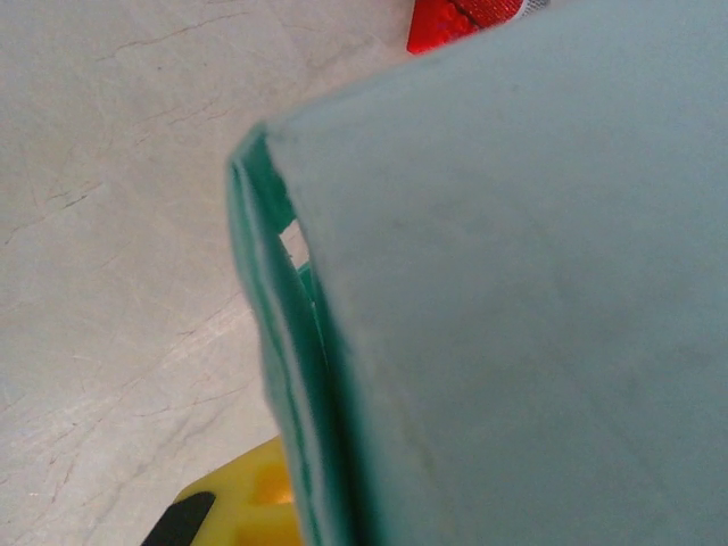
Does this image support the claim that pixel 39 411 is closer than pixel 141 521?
Yes

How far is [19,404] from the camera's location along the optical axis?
6.86 inches

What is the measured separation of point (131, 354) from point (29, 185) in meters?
0.08

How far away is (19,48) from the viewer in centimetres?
15.1

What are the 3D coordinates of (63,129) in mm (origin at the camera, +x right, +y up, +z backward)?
(-110, 54, -165)

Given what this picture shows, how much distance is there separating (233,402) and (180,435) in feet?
0.11

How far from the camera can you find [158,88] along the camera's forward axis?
18.5cm

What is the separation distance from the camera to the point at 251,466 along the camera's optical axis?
2.85 inches

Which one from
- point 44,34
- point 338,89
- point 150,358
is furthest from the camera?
point 338,89

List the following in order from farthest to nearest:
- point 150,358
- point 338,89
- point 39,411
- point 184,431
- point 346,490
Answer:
point 338,89 > point 184,431 > point 150,358 > point 39,411 > point 346,490

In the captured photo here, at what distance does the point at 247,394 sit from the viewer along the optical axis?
256 millimetres

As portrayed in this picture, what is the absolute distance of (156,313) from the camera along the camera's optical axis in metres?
0.21

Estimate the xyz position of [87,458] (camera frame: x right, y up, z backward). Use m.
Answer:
(-0.121, -0.083, -0.198)

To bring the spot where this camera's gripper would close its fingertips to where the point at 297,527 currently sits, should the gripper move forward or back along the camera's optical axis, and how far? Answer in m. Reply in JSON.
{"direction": "back", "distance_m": 0.034}

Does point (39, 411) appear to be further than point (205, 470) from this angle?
No

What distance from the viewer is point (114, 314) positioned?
19.3 centimetres

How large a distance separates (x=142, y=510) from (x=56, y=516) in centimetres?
4.0

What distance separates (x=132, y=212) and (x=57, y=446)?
0.10 metres

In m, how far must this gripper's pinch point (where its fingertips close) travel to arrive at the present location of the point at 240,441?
0.19

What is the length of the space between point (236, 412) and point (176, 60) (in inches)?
7.13

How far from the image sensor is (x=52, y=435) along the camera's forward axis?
0.18 metres

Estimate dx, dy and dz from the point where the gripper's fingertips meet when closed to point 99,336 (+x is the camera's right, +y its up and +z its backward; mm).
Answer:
(-112, 9, -98)

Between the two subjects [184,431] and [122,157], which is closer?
[122,157]

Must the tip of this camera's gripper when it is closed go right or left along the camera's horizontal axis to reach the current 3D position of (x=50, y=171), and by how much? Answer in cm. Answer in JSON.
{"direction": "left", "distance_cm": 11.5}

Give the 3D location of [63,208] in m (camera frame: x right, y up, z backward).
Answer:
(-0.113, 0.025, -0.170)

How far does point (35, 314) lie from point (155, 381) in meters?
0.06

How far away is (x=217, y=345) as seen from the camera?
9.24 inches
